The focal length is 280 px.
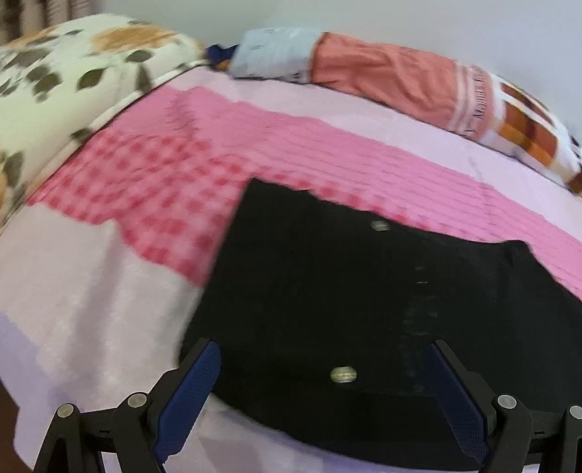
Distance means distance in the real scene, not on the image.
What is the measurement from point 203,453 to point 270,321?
3.78 inches

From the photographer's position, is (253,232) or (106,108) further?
(106,108)

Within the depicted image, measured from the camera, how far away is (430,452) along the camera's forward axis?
0.409 feet

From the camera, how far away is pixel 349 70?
44.7cm

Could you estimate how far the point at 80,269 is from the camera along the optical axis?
0.573 feet

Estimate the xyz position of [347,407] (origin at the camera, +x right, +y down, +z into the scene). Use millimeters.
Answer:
(32, 99, 142)

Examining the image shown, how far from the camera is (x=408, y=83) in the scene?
420 mm

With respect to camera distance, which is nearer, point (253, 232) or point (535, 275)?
point (253, 232)

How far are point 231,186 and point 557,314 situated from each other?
0.38m

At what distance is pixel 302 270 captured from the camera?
0.586 feet

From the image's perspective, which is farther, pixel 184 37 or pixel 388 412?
pixel 184 37

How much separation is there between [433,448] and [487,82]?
0.58m

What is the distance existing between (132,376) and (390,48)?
0.62 meters

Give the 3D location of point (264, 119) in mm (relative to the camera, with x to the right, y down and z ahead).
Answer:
(-39, -161, 368)

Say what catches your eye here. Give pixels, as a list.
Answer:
- floral pillow (21, 104)

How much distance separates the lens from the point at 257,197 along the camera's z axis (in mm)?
197

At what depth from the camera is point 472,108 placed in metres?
0.40

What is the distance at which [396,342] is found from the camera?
0.537ft
